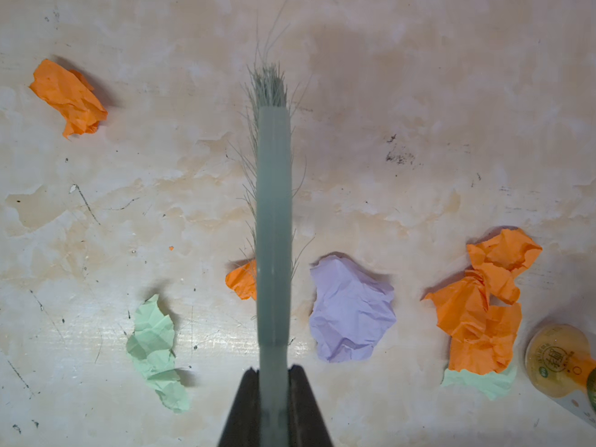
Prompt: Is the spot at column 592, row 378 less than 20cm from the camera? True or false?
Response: false

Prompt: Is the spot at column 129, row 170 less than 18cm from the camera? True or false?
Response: false

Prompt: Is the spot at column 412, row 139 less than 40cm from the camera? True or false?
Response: true

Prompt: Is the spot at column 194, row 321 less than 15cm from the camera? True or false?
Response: false

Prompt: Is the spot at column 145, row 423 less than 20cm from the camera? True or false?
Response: false

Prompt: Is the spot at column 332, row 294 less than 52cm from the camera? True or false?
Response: true

